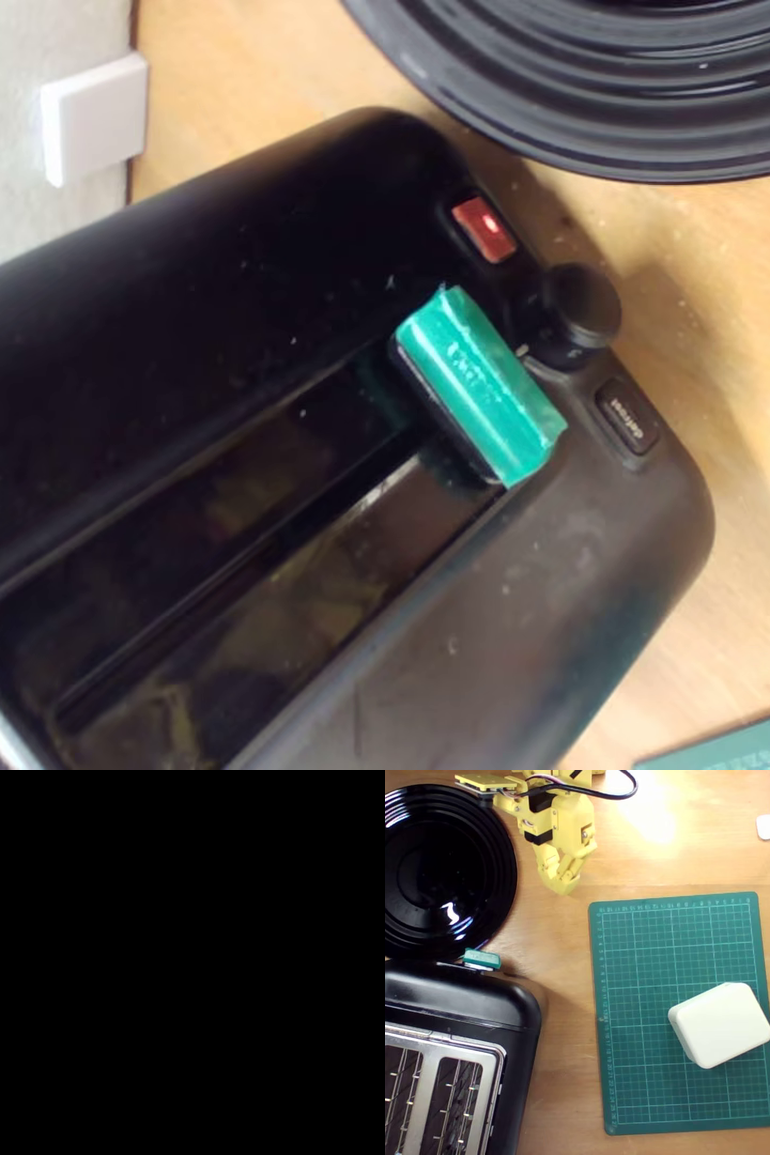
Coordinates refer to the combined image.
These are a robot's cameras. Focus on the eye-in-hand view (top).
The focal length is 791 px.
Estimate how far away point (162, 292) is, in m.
0.219
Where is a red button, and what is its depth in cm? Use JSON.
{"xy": [485, 227], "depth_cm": 29.0}
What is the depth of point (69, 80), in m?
0.435
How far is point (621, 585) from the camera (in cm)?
26.9
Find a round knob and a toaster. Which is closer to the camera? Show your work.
Round knob: at (577, 310), depth ≈ 27.5 cm
Toaster: at (107, 353), depth ≈ 20.5 cm
Compare the depths: 20.5 < 27.5
Closer: toaster
